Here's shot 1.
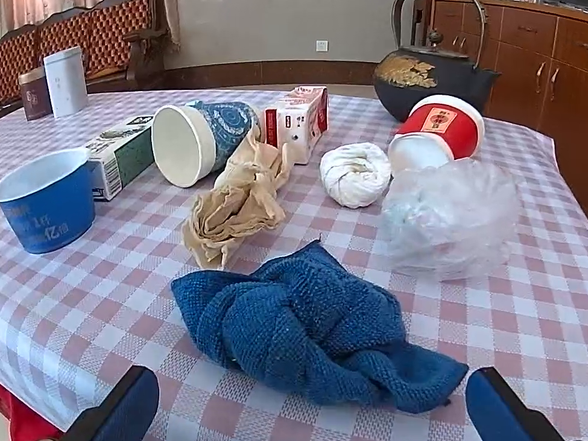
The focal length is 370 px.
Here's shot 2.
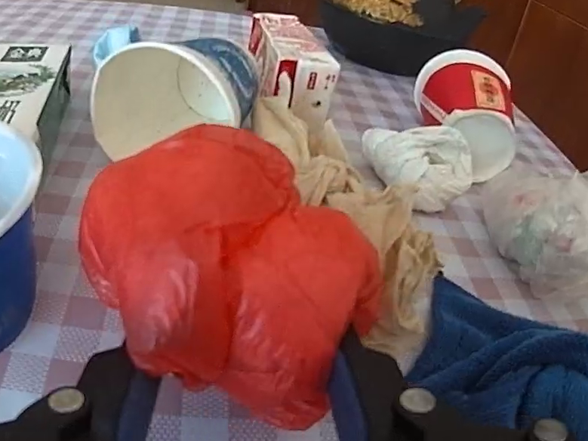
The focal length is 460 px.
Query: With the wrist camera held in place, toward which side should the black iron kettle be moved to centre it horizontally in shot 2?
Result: Left.
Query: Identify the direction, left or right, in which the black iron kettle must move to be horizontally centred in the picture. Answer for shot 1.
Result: Left.
